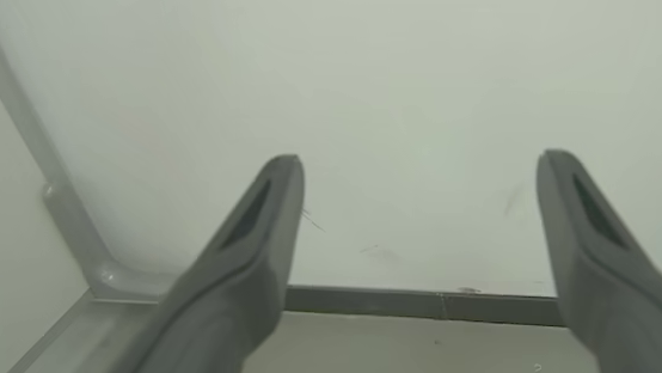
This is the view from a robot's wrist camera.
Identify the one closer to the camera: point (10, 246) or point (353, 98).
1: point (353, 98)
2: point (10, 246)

1

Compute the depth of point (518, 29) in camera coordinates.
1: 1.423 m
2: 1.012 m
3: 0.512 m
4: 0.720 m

3

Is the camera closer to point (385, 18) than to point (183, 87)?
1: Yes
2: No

1

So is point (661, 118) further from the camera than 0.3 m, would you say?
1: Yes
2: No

1

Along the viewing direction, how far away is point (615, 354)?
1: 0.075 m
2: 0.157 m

1

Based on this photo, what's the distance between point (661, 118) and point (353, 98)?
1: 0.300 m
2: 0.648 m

1

